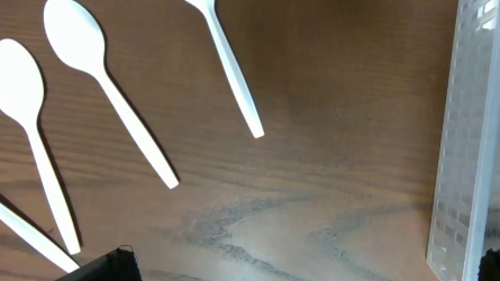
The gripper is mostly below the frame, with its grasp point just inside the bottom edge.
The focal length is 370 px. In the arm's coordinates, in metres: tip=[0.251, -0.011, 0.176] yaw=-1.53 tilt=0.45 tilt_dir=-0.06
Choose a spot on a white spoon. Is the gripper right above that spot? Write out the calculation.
White spoon: pixel (16, 78)
Spot straight below the gripper: (290, 182)
Offset right in the image ~ -0.207 m
Offset up in the image ~ 0.078 m
Image right, in the arm's axes = (cos(yaw), sin(yaw)) = (cos(-1.53), sin(-1.53)) = (0.041, -0.999)
Image up, in the arm's axes = (-sin(yaw), cos(yaw)) = (0.999, 0.041)
Move = offset right * image right + offset up * image up = -0.207 * (0.041, -0.999) + 0.078 * (0.999, 0.041) = (0.069, 0.210) m
Target = tip + move = (0.251, -0.011) + (0.069, 0.210) = (0.320, 0.199) m
Length of the move = sqrt(0.069**2 + 0.210**2) = 0.221 m
Lined up (within 0.02 m)? 0.221 >= 0.02, so no
